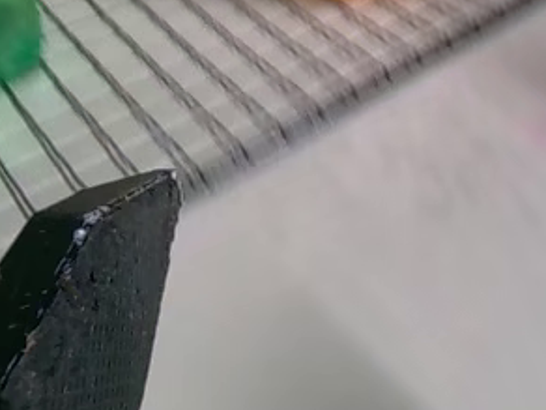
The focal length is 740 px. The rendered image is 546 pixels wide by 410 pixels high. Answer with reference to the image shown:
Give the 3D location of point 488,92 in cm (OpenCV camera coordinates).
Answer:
(6.1, -3.2, 20.2)

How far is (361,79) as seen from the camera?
0.210 m

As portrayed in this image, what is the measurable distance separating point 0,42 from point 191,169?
6.4cm

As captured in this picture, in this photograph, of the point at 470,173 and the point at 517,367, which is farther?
the point at 470,173

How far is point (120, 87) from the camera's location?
0.216 metres

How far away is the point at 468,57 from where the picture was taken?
0.702 feet

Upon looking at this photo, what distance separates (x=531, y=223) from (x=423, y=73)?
61mm

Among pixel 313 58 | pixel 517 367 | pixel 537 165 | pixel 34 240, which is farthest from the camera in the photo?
pixel 313 58

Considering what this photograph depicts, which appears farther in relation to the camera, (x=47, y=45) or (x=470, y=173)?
(x=47, y=45)

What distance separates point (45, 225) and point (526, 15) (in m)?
0.190

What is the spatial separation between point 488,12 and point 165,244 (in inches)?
6.57

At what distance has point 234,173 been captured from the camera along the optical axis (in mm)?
189

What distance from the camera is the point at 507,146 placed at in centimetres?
18.8

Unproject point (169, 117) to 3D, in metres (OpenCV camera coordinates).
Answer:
(-0.028, -0.024, 0.206)

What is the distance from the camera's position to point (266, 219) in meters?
0.178

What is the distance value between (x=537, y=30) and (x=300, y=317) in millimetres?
125

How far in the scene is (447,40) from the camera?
0.721 feet

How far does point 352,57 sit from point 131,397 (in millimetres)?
151

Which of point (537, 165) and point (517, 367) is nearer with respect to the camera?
point (517, 367)

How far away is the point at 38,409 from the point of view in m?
0.067

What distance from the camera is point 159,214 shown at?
9.7 cm

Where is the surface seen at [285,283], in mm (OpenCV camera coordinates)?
(3, 17, 165)

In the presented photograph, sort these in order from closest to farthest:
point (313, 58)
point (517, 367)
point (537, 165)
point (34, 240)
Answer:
1. point (34, 240)
2. point (517, 367)
3. point (537, 165)
4. point (313, 58)
